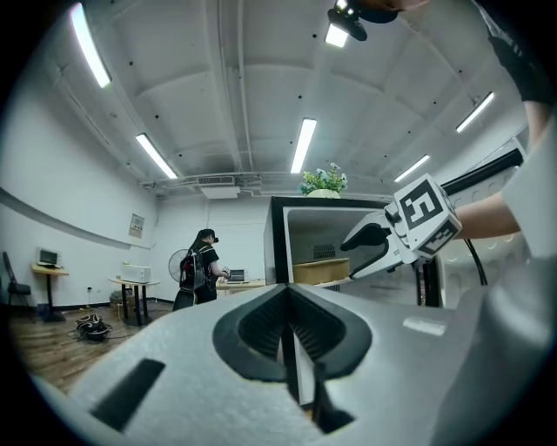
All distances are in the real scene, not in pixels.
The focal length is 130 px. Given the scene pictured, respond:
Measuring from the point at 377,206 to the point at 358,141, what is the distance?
3569 mm

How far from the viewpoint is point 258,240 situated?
336.9 cm

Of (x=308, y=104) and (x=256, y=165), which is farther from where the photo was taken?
(x=256, y=165)

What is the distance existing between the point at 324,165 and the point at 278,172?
1702 millimetres

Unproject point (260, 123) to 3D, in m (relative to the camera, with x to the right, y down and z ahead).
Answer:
(-0.392, -1.908, 2.187)

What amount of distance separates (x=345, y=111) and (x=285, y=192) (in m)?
2.232

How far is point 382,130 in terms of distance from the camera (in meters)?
2.306

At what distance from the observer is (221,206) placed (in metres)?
3.484

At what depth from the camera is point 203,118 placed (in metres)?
1.790

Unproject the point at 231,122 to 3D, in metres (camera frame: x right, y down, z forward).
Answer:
(-0.824, -1.671, 1.829)

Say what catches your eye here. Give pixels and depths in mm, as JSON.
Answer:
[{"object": "container", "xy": [320, 271], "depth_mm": 265}]

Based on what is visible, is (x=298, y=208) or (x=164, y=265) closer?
(x=298, y=208)

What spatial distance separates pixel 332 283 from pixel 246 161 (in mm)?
3379

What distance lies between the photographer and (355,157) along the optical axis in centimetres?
326.4

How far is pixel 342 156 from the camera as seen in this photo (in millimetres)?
3260

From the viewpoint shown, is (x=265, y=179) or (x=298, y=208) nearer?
(x=298, y=208)

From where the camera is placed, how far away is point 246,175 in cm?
316.4

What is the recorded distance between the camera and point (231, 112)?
1846mm
